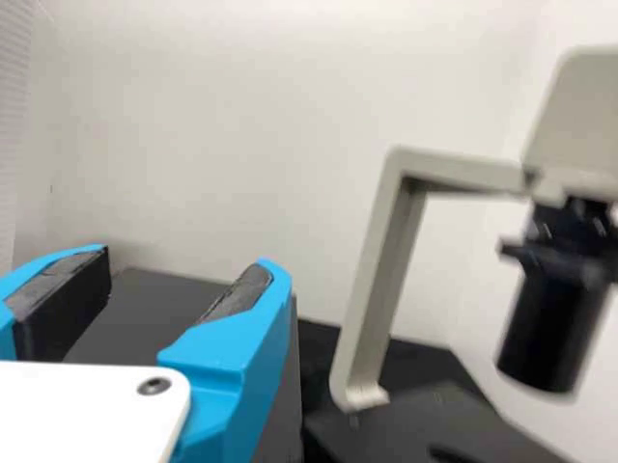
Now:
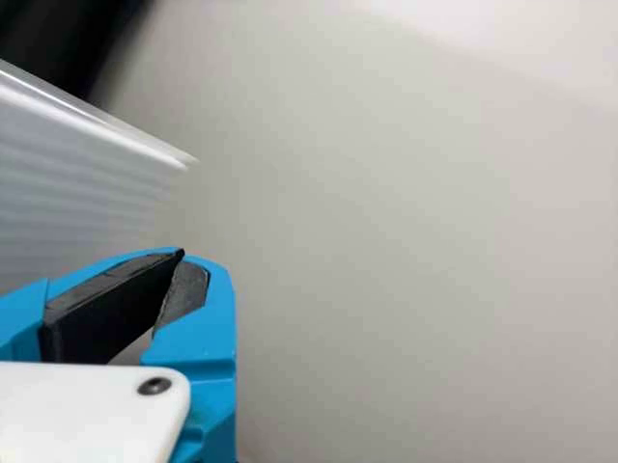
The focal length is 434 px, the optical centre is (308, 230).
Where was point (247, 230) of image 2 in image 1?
[147, 110]
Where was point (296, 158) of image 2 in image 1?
[169, 33]
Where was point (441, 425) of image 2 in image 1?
[345, 220]
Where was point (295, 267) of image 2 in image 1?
[198, 131]
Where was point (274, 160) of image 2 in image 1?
[150, 40]
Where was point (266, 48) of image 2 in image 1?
out of view
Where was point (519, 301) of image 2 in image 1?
[379, 107]
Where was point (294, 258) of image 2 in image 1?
[195, 123]
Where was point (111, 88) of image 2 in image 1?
out of view
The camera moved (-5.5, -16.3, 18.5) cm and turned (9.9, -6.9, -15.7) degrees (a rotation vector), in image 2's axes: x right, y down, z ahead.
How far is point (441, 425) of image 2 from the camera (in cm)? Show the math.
In image 1: (345, 220)
Lens distortion: small
Without the rotation = (345, 220) rotated by (-9.9, 6.9, 15.7) degrees = (390, 313)
Shift in y = 313 - 425 = -112 px
Pixels from centre = 313 - 230 = 83 px
Depth = (focal length * move down - pixels from centre * move ahead) / shift = (434 * (-16.3) - 83 * 18.5) / (-112) = (-7074.2 - 1535.5) / (-112) = -8609.7 / (-112) = 76.9 cm
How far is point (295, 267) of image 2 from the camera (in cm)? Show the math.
In image 1: (198, 131)
Lens distortion: small
Without the rotation = (198, 131) rotated by (-9.9, 6.9, 15.7) degrees = (273, 190)
Shift in y = 190 - 267 = -77 px
Pixels from centre = 190 - 230 = -40 px
Depth = (focal length * move down - pixels from centre * move ahead) / shift = (434 * (-16.3) - (-40) * 18.5) / (-77) = (-7074.2 - (-740)) / (-77) = -6334.2 / (-77) = 82.3 cm
